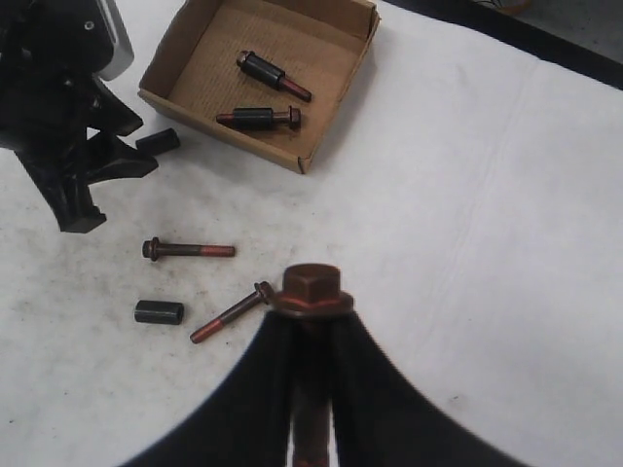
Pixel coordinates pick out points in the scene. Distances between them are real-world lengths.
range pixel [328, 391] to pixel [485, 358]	30 cm
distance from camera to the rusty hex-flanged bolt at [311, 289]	11 cm
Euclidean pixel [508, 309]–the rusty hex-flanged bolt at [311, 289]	32 cm
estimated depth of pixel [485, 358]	38 cm
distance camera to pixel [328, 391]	11 cm
